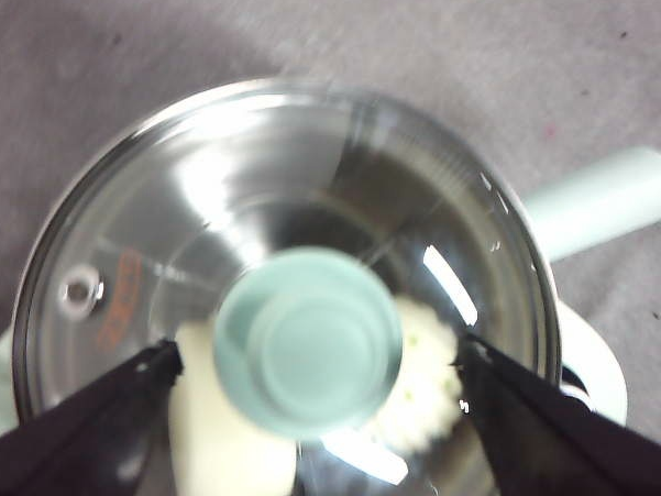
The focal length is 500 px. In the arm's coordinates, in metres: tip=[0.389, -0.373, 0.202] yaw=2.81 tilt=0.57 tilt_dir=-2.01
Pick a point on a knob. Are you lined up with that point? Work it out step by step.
Knob: pixel (309, 343)
Where the gripper would land: (321, 352)
Error right in the picture: about -0.004 m
Error up in the picture: about 0.002 m
Picture right, in the arm's axes = (cos(yaw), sin(yaw)) = (cos(2.81), sin(2.81)) = (-0.946, 0.326)
Picture up, in the arm's axes = (-sin(yaw), cos(yaw)) = (-0.326, -0.946)
Move = error right * picture right + error up * picture up = -0.004 * (-0.946, 0.326) + 0.002 * (-0.326, -0.946) = (0.003, -0.003) m
Goal = tip + move = (0.389, -0.373) + (0.003, -0.003) = (0.392, -0.376) m
Distance to move = sqrt(0.003^2 + (-0.003)^2) = 0.004 m
Lined up (within 0.02 m)? 0.004 < 0.02, so yes
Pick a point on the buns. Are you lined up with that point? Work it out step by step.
Buns: pixel (425, 376)
Where the gripper would land: (321, 352)
Error right in the picture: about 0.039 m
Error up in the picture: about -0.010 m
Picture right, in the arm's axes = (cos(yaw), sin(yaw)) = (cos(2.81), sin(2.81)) = (-0.946, 0.326)
Picture up, in the arm's axes = (-sin(yaw), cos(yaw)) = (-0.326, -0.946)
Move = error right * picture right + error up * picture up = 0.039 * (-0.946, 0.326) + (-0.010) * (-0.326, -0.946) = (-0.034, 0.022) m
Goal = tip + move = (0.389, -0.373) + (-0.034, 0.022) = (0.355, -0.351) m
Distance to move = sqrt((-0.034)^2 + 0.022^2) = 0.040 m
Lined up (within 0.02 m)? 0.040 >= 0.02, so no
